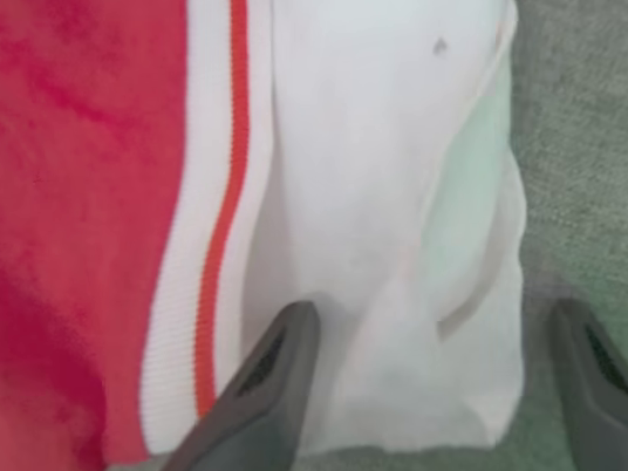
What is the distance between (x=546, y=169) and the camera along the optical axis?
0.093 meters

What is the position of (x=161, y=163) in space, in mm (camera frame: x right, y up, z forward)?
(-28, 14, 114)

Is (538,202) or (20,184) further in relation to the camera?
(20,184)

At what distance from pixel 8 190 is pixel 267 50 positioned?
6.3 centimetres

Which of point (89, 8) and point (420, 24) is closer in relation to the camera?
point (420, 24)

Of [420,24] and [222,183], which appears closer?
[420,24]

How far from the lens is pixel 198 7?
0.111m

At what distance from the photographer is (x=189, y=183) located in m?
0.111

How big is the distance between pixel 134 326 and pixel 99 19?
2.38 inches

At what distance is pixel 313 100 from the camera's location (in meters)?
0.100

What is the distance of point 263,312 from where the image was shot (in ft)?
0.348

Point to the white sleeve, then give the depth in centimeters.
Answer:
[373, 88], 9.4 centimeters

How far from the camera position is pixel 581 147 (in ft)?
0.301

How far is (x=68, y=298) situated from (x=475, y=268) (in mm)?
81

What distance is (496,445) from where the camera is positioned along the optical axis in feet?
0.308

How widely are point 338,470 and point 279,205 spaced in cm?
4.8

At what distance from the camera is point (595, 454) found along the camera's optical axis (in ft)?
0.242

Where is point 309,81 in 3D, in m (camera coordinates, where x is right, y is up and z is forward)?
(-0.001, 0.026, 0.101)
